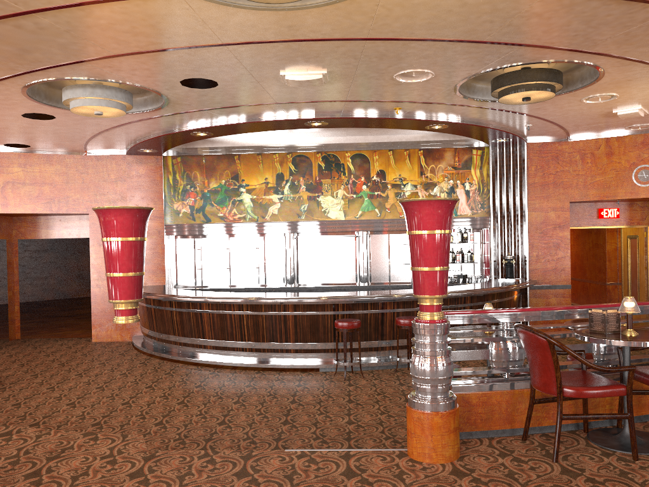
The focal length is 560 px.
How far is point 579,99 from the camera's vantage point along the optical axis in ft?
24.4

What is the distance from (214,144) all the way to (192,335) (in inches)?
158

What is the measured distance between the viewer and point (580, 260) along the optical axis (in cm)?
1421

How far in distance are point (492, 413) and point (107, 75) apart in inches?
199

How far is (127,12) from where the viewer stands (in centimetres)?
441

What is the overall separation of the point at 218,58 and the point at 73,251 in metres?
18.2

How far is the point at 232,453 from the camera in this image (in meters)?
3.69

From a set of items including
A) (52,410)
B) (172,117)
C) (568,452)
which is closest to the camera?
(568,452)

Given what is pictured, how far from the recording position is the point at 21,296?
1999 cm

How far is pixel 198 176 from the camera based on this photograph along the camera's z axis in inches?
429

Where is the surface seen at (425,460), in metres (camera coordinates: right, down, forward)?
(0.62, 1.29, 3.45)

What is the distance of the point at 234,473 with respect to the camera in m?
3.36

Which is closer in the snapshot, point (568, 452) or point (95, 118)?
point (568, 452)

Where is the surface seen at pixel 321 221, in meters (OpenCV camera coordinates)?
(-0.07, -0.57, 10.77)

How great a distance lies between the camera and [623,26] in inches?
193

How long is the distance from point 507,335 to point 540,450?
30.7 inches

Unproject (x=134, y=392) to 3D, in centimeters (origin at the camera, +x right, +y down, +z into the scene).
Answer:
(-233, 173, 686)

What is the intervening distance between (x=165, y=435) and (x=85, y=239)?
60.2 feet

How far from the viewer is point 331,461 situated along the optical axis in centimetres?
351

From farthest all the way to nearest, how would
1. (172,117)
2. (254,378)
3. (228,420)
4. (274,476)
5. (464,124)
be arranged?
(464,124), (172,117), (254,378), (228,420), (274,476)

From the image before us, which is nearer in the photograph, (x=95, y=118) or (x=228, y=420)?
(x=228, y=420)

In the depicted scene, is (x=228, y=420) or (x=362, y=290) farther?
(x=362, y=290)

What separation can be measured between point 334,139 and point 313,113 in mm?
2864
